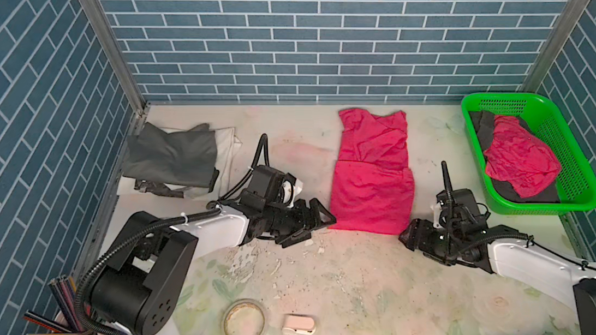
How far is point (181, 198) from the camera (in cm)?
101.0
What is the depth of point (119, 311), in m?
0.464
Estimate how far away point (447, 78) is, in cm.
120.1
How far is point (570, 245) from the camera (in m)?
0.953
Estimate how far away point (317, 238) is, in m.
0.955
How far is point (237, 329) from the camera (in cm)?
82.4
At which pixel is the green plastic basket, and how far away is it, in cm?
(581, 189), 97.5 cm
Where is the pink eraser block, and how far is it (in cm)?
(302, 323), 80.3 cm
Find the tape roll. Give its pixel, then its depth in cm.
(244, 322), 83.4 cm
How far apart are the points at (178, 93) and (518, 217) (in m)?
1.016
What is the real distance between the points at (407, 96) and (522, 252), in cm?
73.0
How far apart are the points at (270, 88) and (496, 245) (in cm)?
79.8
